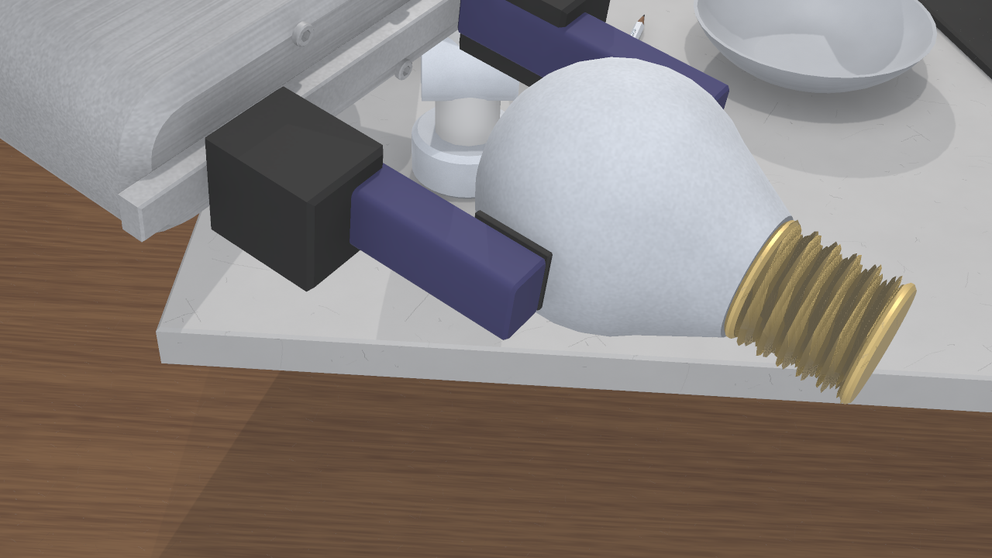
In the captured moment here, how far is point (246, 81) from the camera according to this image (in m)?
0.253

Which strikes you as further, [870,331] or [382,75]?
[382,75]

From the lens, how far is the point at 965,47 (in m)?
1.061

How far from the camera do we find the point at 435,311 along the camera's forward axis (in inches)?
31.56

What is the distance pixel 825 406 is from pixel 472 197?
1141 millimetres

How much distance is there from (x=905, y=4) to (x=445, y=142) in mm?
421

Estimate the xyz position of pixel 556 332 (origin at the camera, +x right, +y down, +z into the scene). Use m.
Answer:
(0.036, 0.032, 0.790)

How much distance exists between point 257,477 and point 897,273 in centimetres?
110.4

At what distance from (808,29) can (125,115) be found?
0.920 m

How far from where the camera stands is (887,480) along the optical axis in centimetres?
178.3

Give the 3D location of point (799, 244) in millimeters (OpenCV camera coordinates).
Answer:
(55, -6, 239)

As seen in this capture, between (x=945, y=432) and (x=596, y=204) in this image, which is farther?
(x=945, y=432)

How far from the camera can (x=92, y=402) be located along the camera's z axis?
1844mm

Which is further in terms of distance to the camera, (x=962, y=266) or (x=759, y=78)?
(x=759, y=78)

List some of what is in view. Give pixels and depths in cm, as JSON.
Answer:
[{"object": "bulb", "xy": [676, 225], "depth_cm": 23.1}]

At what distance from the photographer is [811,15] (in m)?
1.087

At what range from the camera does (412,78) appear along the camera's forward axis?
100.7 cm

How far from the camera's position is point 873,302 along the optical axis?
234 mm
